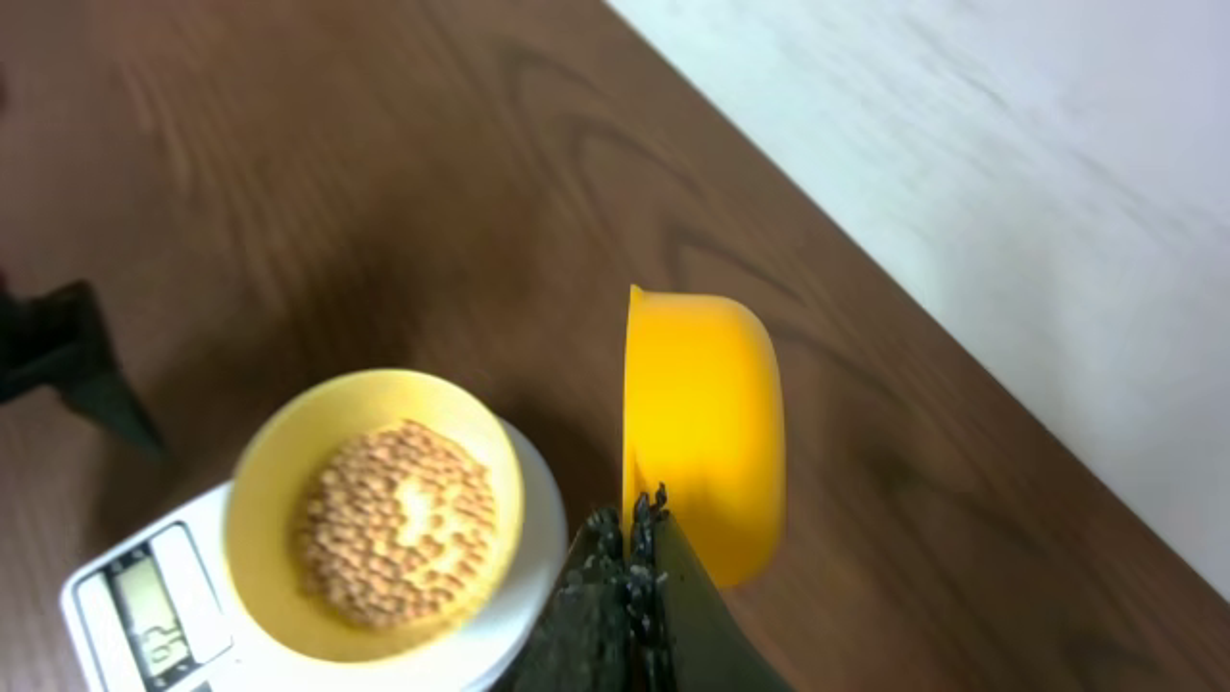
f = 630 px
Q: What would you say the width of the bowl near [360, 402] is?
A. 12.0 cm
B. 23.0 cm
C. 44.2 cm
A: A
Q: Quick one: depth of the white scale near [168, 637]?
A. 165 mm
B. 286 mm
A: B
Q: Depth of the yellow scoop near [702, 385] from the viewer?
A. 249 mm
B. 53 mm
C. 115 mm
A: C
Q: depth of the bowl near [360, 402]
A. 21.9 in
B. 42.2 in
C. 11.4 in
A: C
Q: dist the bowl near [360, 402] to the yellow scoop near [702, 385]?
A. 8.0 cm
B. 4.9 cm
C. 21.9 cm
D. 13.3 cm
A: C
